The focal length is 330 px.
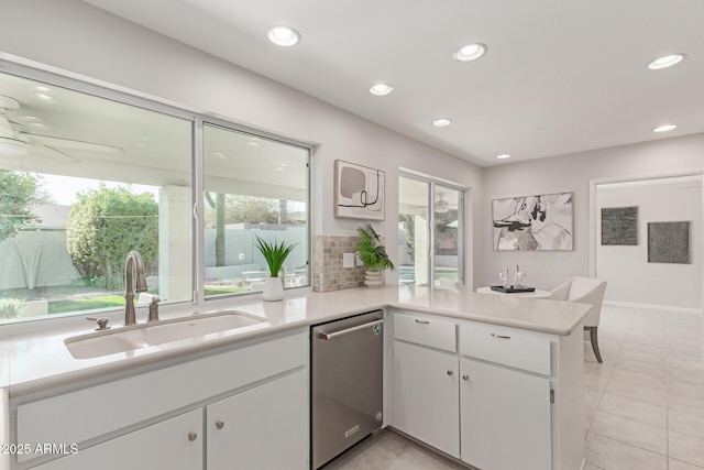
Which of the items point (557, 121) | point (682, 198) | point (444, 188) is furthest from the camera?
point (682, 198)

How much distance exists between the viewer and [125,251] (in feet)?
5.77

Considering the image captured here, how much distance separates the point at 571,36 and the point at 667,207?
5.65 m

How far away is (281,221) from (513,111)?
2.28m

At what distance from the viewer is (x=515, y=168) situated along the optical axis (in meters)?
4.86

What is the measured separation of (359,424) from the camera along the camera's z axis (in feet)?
6.19

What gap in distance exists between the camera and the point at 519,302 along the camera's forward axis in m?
2.02

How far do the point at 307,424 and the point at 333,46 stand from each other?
2.10 m

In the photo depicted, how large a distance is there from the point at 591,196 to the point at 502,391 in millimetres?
3755

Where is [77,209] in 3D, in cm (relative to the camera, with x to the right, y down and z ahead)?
(-136, -12, 161)

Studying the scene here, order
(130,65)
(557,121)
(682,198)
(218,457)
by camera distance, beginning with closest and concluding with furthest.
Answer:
(218,457) < (130,65) < (557,121) < (682,198)

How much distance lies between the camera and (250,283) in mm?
2291

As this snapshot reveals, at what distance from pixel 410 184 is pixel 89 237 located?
312 cm

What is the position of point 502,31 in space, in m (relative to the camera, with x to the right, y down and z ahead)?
(0.83, -1.12, 1.79)

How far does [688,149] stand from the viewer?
362cm

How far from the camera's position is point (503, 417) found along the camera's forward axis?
1.60m

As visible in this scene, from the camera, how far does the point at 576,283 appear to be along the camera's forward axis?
144 inches

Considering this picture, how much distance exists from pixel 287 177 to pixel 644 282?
22.0ft

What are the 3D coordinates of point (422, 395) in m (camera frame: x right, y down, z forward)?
(0.42, 0.95, 1.92)

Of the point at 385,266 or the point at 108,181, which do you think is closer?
the point at 108,181

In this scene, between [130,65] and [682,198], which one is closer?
[130,65]

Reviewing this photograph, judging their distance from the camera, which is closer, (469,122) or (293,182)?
(293,182)

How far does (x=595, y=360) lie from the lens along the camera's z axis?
10.7 feet
